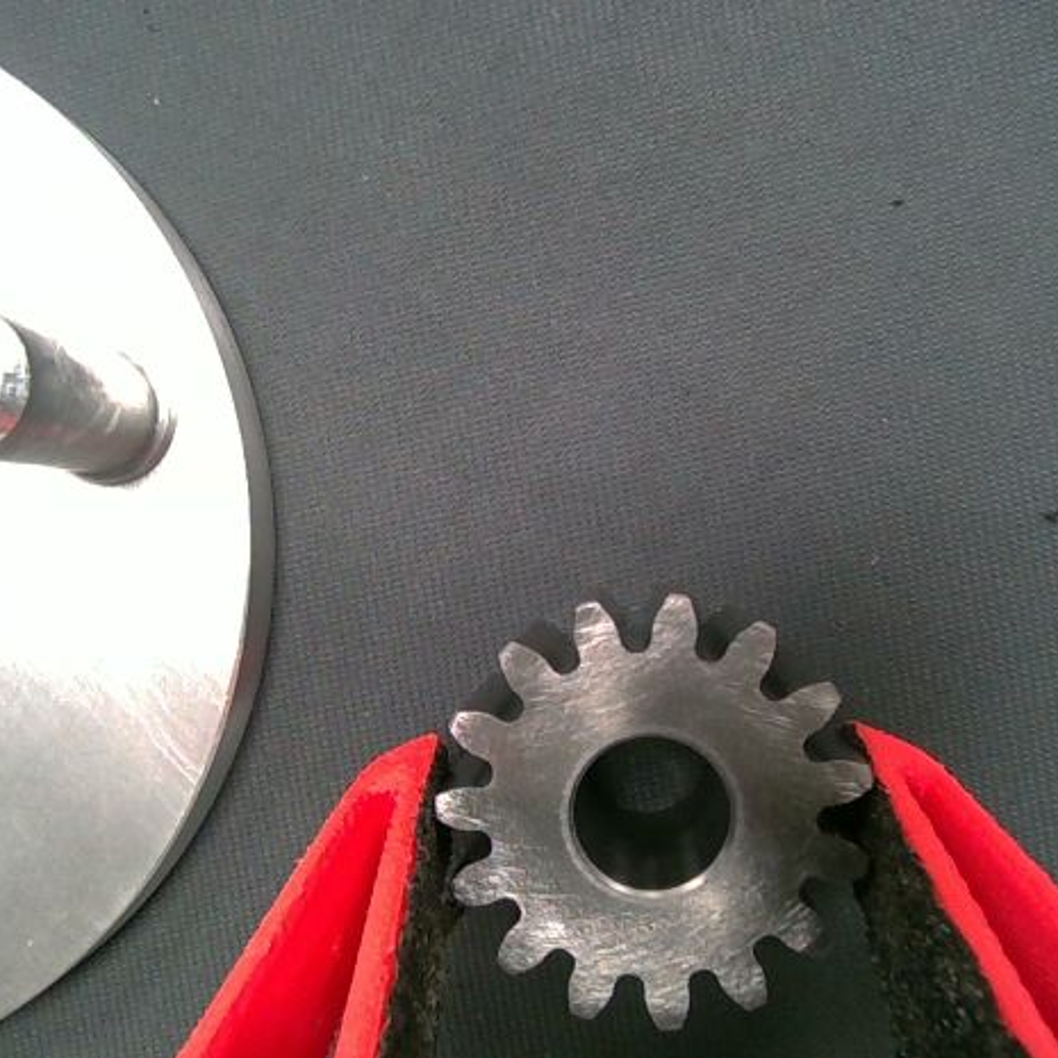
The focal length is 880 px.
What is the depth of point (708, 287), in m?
0.107
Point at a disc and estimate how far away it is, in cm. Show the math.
Location: (39, 683)
Endpoints: (54, 108), (54, 981)
Size in pixels = 981 - 108 = 873 px
Physical size: about 10.6 cm
Depth = focal length * physical size / size in pixels = 880 * 10.6 / 873 = 10.7 cm
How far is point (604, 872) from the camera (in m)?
0.083
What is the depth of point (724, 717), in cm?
8.4
